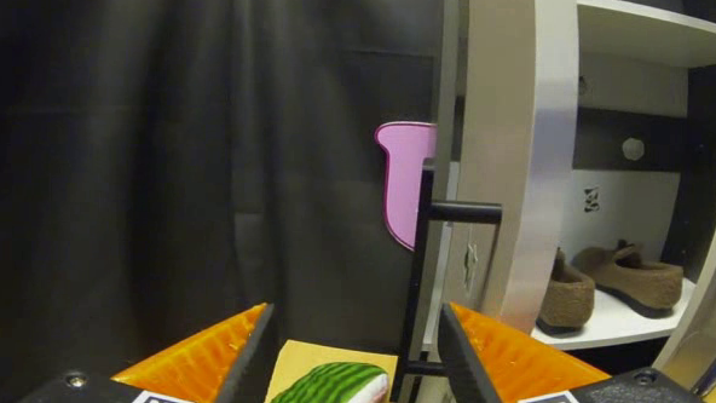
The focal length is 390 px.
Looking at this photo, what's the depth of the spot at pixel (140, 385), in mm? Around 85 mm
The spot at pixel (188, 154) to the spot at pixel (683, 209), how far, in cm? Around 89.1 cm
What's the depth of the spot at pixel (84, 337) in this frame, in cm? Around 37.4 cm
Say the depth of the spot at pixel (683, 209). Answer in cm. Around 54.0 cm
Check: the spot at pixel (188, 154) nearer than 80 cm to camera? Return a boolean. True
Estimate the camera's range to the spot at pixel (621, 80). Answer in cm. Around 54.1 cm
